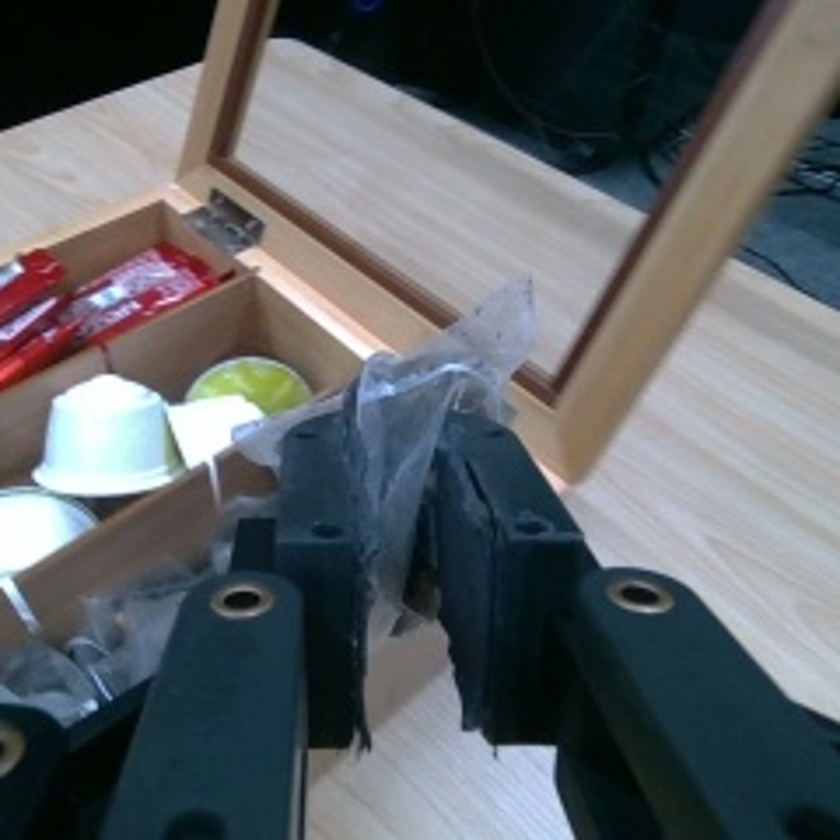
need width of the cup at x=110, y=446
Measure in cm. No need to be exact.
4 centimetres
How far is the hinge at x=222, y=222 from me, looking through this camera?
A. 51 centimetres
B. 121 centimetres
C. 78 centimetres
D. 33 centimetres
D
Depth estimate for the cup at x=110, y=446, please.
A. 25 centimetres
B. 13 centimetres
C. 51 centimetres
A
